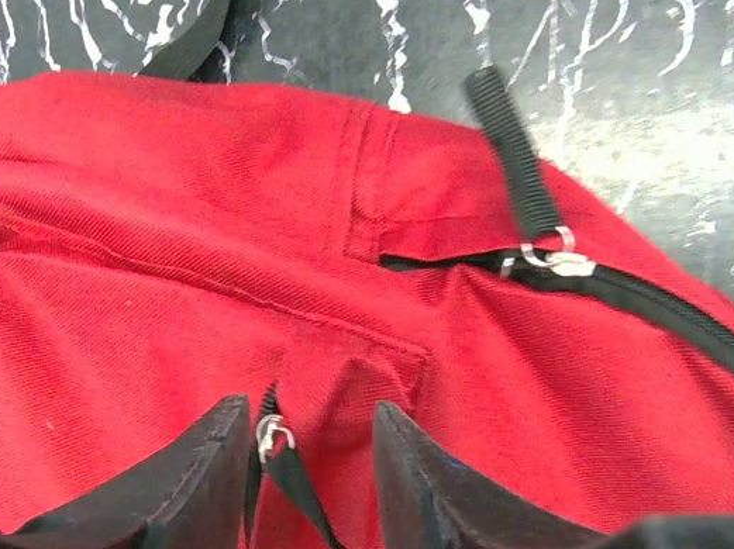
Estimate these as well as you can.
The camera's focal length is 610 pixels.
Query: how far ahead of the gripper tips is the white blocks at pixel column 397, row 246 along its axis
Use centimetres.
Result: Can't see any white blocks
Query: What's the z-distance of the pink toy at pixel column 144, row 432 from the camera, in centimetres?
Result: Not in the image
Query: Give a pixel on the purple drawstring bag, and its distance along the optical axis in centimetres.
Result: Purple drawstring bag not visible
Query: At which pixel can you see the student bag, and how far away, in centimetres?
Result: column 126, row 279, 19.6 cm
